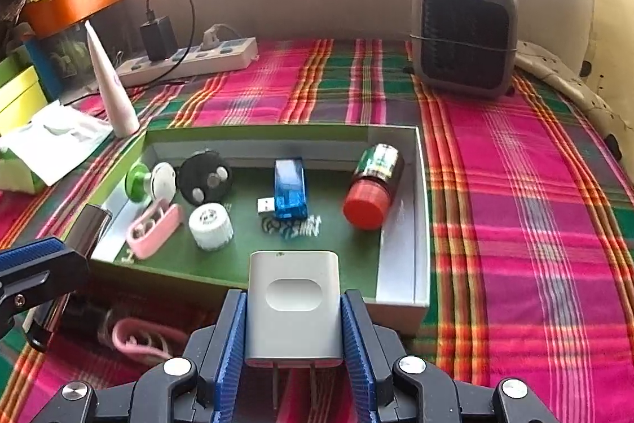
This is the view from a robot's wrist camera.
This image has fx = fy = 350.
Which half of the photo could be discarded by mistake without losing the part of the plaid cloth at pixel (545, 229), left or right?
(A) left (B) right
(A)
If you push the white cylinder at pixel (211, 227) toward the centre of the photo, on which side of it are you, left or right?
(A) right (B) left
(B)
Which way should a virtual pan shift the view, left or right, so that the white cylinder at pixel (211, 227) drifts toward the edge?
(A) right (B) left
(A)
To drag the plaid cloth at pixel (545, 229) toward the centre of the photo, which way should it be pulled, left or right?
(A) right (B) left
(B)
